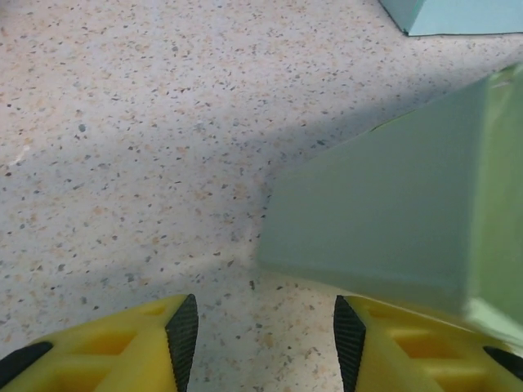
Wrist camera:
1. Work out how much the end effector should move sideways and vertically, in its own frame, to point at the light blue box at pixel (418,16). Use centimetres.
Right 12.2 centimetres / up 8.6 centimetres
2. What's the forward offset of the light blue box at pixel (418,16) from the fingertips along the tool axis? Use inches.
9.0 inches
